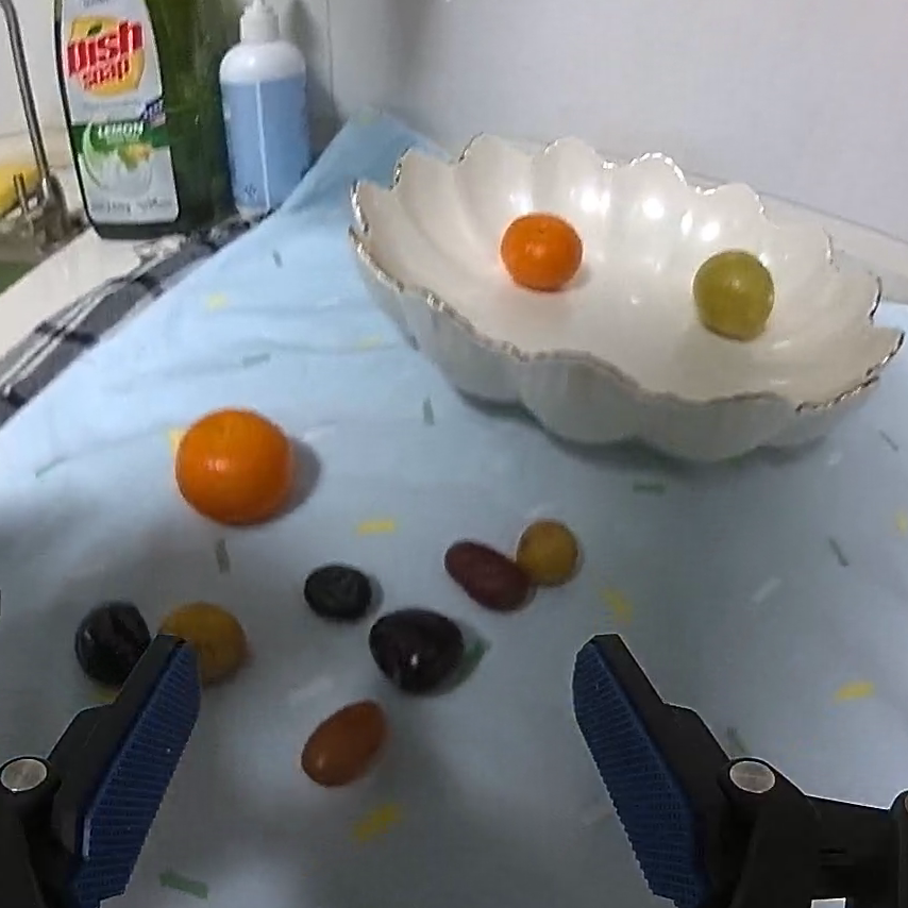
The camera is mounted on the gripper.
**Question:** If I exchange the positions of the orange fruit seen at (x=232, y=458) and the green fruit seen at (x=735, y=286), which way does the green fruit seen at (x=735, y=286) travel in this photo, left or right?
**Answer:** Left

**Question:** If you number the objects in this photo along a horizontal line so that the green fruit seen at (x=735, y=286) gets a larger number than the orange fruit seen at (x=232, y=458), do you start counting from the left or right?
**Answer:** Left

